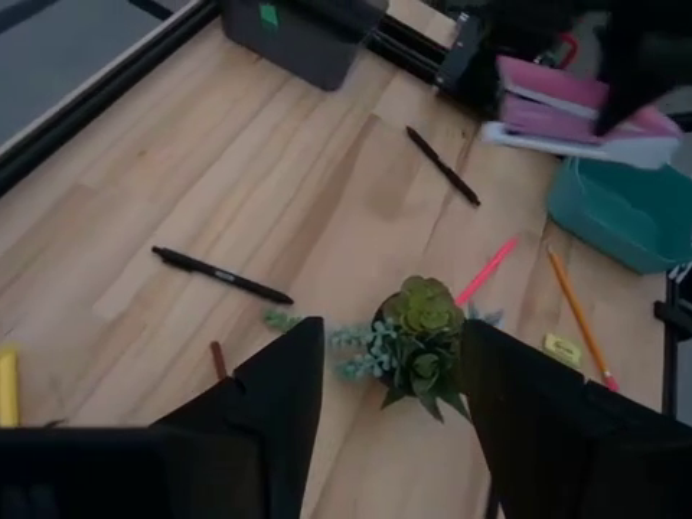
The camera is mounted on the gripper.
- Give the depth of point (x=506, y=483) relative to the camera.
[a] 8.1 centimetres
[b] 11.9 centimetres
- [a]
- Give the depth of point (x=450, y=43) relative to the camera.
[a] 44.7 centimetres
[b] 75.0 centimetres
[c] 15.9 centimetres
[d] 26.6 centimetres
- [b]
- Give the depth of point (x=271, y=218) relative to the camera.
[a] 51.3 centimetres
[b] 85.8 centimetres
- [a]
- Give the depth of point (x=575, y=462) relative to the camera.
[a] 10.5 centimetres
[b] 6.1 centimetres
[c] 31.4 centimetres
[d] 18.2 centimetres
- [b]
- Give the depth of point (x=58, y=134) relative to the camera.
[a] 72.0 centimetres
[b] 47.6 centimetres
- [b]
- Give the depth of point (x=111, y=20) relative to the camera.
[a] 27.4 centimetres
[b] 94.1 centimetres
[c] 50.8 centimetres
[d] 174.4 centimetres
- [d]
